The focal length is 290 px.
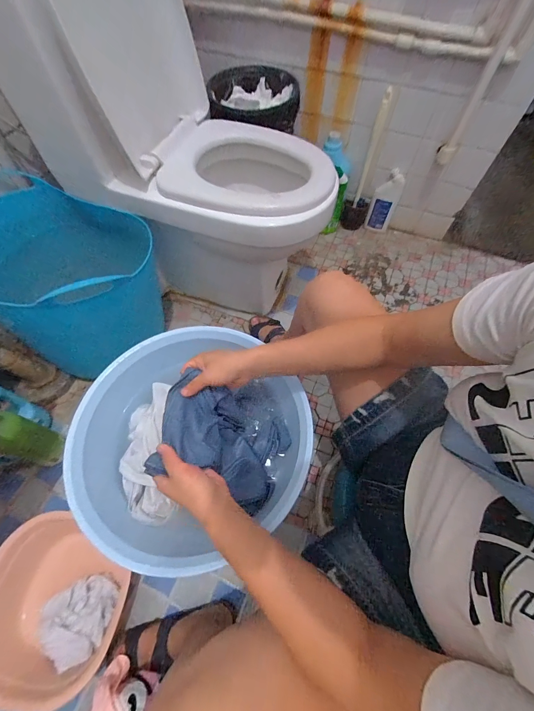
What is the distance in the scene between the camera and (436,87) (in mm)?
837

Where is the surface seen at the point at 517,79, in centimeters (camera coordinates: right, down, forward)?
(65.2, -71.9, 75.0)

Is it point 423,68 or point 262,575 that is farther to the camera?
point 423,68

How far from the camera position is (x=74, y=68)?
18.69 inches

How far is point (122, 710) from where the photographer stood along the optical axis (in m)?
0.440

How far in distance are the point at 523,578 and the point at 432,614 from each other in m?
0.115

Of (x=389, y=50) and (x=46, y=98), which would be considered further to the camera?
(x=389, y=50)

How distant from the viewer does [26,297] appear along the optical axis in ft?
2.446

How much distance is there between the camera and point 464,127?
0.853 m

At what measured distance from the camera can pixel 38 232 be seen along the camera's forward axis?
76.0 centimetres

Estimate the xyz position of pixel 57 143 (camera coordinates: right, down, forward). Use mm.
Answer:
(-437, -443, 602)

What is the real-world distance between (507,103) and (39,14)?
1.071 m

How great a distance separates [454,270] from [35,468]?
1482 mm

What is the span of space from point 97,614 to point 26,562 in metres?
0.175

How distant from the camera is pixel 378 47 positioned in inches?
30.55

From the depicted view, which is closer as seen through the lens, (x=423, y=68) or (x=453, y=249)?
(x=423, y=68)

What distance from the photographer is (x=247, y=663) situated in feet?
0.881

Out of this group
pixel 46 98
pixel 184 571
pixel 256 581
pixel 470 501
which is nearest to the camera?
pixel 470 501

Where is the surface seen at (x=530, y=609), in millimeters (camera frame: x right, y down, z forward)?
(154, 149, 169)

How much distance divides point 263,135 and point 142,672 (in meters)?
1.114

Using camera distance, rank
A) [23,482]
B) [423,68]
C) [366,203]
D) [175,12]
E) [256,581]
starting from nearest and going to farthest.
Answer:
[256,581] < [175,12] < [23,482] < [423,68] < [366,203]

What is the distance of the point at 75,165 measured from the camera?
0.636 m

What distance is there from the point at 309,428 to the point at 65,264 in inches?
31.96
